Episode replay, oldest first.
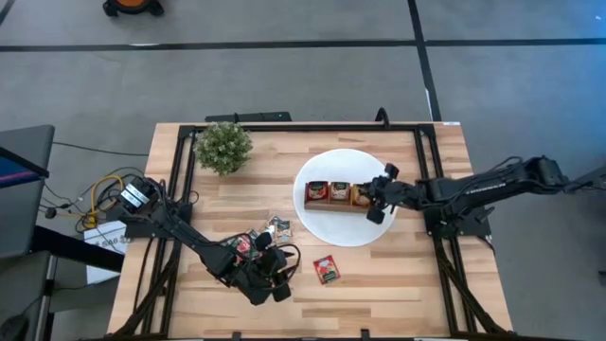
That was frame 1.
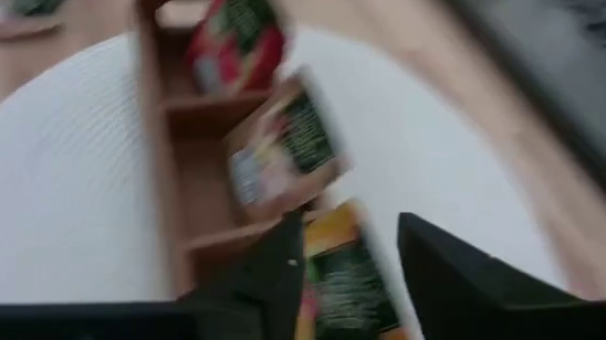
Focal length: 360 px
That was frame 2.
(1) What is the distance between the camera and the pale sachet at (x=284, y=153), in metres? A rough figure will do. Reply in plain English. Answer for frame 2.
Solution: Around 0.19 metres.
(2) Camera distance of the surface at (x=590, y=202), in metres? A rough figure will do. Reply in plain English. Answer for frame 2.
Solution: The depth is 0.28 metres.
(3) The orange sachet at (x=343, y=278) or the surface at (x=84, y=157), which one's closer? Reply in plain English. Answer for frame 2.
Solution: The orange sachet at (x=343, y=278) is closer to the camera.
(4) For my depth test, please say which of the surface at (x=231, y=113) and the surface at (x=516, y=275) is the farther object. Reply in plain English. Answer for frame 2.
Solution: The more distant is the surface at (x=231, y=113).
